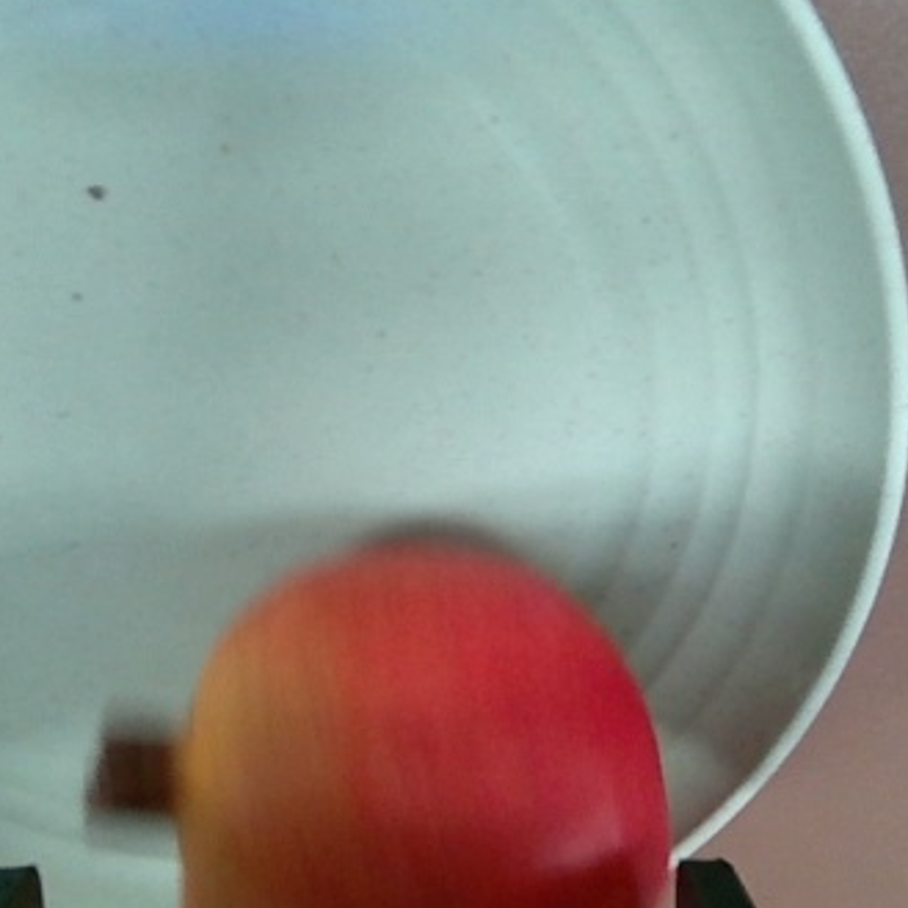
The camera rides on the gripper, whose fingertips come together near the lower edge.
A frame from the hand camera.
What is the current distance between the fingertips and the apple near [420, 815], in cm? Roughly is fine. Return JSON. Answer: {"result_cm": 3}
